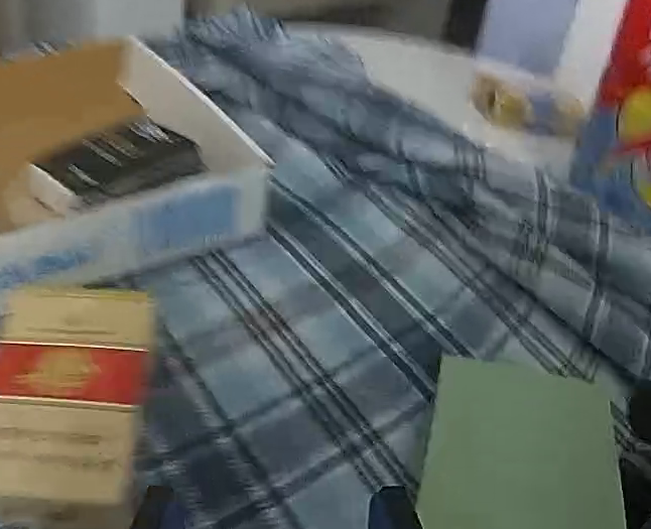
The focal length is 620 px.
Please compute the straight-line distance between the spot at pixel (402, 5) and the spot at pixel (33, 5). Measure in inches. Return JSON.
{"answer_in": 49.6}
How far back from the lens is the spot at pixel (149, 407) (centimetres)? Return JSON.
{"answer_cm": 21.1}
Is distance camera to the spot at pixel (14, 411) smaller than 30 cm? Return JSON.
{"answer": true}
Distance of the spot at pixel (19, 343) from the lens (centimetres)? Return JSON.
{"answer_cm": 19.5}
